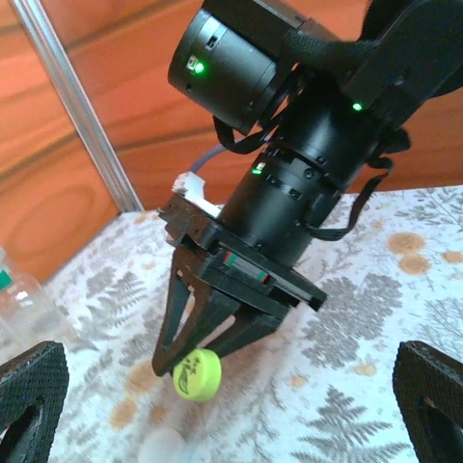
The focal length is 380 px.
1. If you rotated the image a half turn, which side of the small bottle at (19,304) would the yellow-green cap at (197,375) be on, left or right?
Left.
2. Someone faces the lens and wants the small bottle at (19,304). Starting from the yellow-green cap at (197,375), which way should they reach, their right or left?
Right.
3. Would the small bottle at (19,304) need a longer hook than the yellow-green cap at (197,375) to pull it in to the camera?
Yes.
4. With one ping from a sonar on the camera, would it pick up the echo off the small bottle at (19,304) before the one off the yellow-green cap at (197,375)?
No.
